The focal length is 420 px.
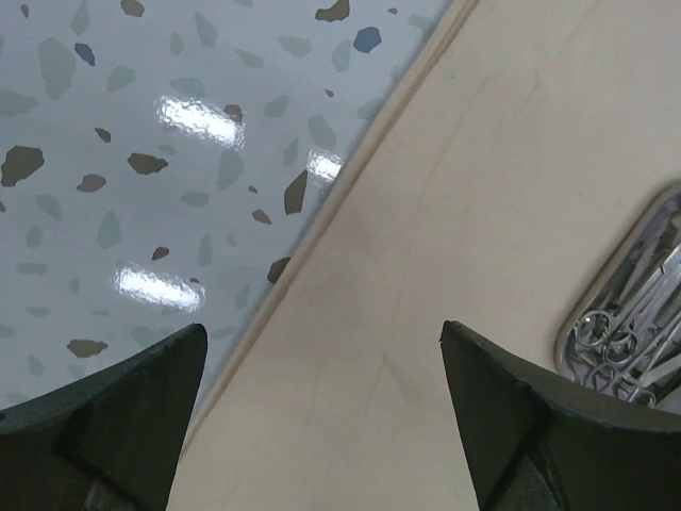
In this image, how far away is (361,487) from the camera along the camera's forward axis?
0.281 meters

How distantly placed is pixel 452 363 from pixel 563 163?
18.5cm

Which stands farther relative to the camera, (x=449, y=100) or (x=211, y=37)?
(x=449, y=100)

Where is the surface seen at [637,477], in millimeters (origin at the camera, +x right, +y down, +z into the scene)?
(38, 29, 54)

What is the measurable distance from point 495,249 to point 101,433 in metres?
0.233

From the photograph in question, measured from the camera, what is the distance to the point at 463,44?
0.232 m

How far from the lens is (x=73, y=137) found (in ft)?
0.674

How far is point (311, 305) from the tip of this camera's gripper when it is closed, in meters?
0.100

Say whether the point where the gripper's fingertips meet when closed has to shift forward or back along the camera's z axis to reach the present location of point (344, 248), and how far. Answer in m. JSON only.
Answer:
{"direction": "forward", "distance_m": 0.095}

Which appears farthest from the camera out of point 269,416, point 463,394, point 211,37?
point 269,416

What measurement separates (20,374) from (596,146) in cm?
36.2

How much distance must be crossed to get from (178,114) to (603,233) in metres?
0.270

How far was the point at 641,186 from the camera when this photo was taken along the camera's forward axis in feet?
0.883

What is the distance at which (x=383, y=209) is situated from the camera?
0.796 feet

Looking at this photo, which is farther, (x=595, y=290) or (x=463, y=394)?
(x=595, y=290)

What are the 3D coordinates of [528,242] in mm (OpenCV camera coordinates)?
(116, -11, 264)

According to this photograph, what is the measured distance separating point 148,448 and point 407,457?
0.724 feet

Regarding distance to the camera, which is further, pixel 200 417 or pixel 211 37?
pixel 200 417

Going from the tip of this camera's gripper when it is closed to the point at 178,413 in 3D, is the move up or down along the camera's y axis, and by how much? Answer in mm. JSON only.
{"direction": "down", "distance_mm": 21}

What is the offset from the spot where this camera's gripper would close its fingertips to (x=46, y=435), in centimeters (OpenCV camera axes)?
(-4.1, 0.4, -8.2)

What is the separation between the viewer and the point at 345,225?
241 mm

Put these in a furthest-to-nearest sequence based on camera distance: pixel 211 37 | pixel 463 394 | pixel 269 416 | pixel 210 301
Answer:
pixel 269 416
pixel 210 301
pixel 211 37
pixel 463 394

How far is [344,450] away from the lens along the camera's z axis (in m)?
0.272

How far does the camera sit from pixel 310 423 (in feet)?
0.863

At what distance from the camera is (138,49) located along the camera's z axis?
0.666ft

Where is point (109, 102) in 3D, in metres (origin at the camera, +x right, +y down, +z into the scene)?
(-0.119, -0.078, 0.205)

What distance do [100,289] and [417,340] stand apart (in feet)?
0.613
